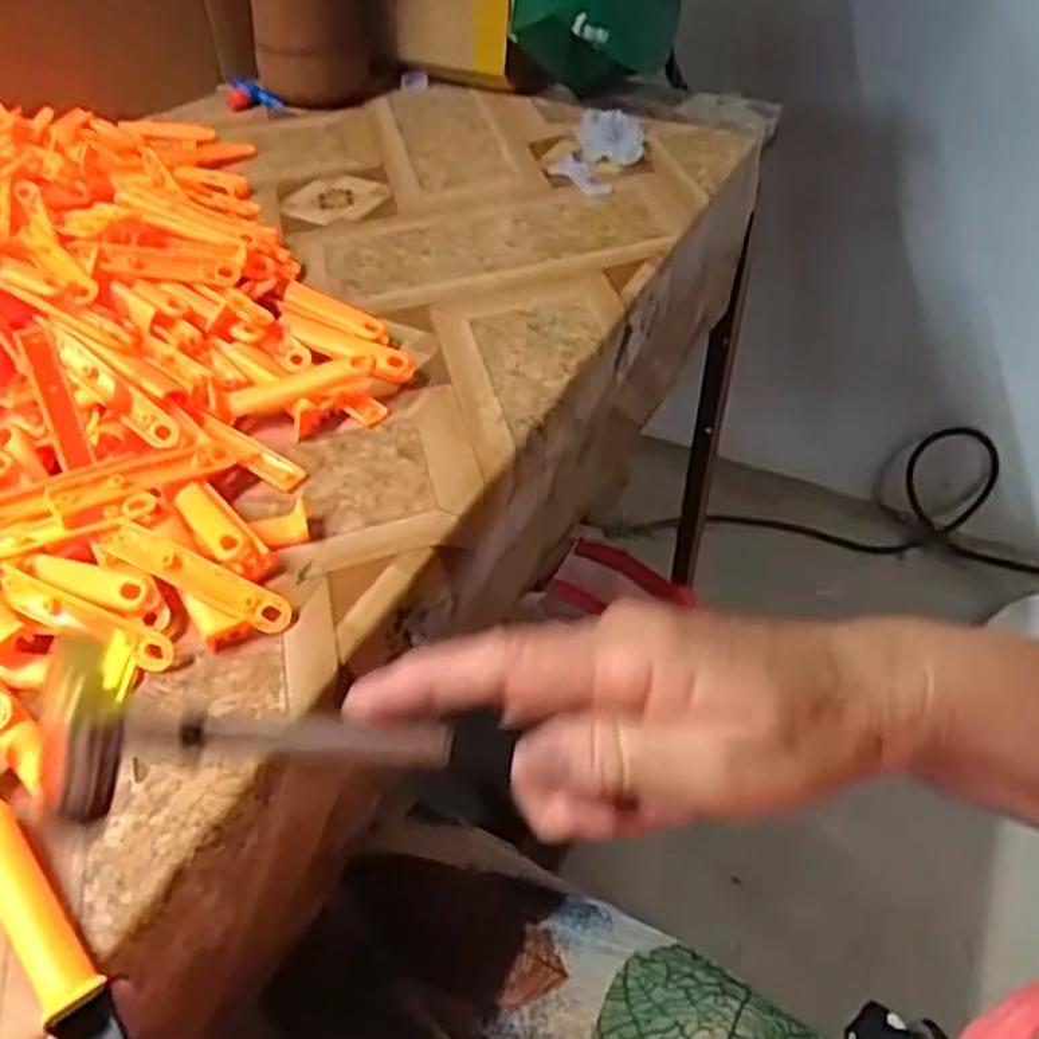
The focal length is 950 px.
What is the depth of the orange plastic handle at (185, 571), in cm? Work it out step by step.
Edges: (109, 533), (290, 624)
Physical span ≈ 7.8 cm
Span in pixels = √((290 - 109)² + (624 - 533)²) = 203 px
Distance = focal length · physical span / span in pixels = 950 · 7.8 / 203 = 36.5 cm
